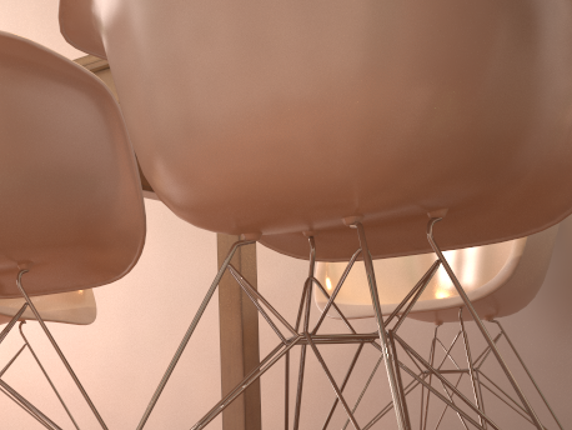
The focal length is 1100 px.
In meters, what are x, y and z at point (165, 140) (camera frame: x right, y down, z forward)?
(-0.15, -0.09, 1.38)

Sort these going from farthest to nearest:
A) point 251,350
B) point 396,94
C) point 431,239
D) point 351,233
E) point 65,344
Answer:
point 65,344
point 251,350
point 351,233
point 431,239
point 396,94

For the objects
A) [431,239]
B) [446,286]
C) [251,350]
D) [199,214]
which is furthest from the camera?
[446,286]

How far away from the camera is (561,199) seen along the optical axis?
5.11 ft

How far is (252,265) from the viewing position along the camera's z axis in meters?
2.98

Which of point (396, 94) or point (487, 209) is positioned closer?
point (396, 94)

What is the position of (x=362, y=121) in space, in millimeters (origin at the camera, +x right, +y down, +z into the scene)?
(82, -99, 1273)

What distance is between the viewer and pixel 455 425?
337 centimetres

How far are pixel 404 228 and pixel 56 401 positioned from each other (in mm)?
2965

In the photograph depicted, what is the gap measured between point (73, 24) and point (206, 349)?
249cm

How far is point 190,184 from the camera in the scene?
137 centimetres

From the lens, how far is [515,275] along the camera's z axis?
2.85m

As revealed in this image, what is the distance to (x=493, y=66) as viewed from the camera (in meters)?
1.35

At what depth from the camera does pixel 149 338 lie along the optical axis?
4092mm

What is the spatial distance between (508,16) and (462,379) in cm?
216

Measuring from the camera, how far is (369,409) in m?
3.54

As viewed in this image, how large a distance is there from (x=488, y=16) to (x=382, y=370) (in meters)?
2.32

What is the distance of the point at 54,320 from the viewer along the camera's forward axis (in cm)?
261

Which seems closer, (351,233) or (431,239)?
(431,239)

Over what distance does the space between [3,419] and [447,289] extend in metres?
2.14

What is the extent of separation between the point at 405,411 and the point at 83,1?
68cm

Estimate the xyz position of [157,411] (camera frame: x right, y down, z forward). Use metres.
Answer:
(-0.47, 0.72, 4.03)

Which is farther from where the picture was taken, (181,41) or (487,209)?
(487,209)
